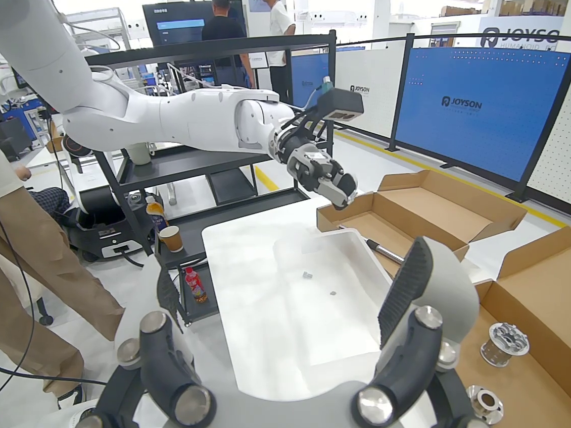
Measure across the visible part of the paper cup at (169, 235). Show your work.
Physical size ~ 11.8 cm
Edges: (167, 226), (173, 252)
Apparent size = sqrt((173 - 167)**2 + (252 - 226)**2) = 27 px
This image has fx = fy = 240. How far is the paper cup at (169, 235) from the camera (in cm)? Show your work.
Distance = focal length * physical size / apparent size = 240 * 11.8 / 27 = 104.9 cm
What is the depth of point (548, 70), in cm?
147.1
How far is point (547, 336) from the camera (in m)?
0.353
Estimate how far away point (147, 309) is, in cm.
8.5
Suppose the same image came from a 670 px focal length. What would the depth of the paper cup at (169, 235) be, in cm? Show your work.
Distance = focal length * physical size / apparent size = 670 * 11.8 / 27 = 292.8 cm
